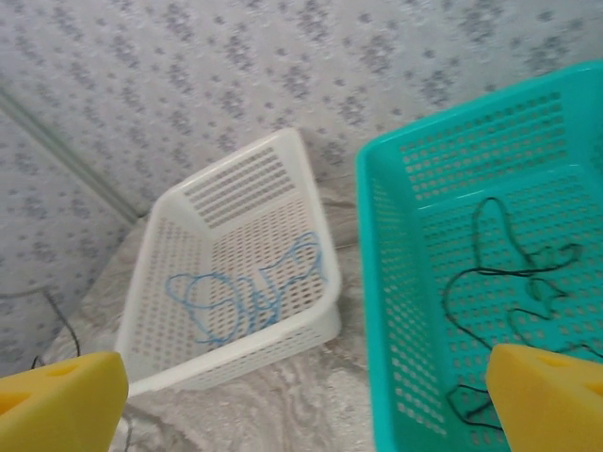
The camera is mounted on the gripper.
* **the teal basket at (376, 282) compared to the spot at pixel (399, 186), nearer:** The teal basket at (376, 282).
* **measured distance the spot at pixel (402, 191) to the teal basket at (376, 282):** 7in.
* **the spot at pixel (280, 124) ↔ the spot at pixel (399, 186) distance:** 9in.
